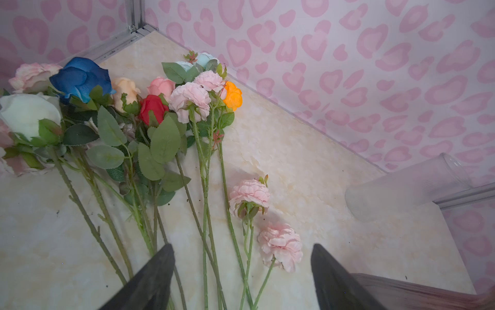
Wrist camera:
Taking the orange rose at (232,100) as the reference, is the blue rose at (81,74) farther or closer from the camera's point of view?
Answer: closer
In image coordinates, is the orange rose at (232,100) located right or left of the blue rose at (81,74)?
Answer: right
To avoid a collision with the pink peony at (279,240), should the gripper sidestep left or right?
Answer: left
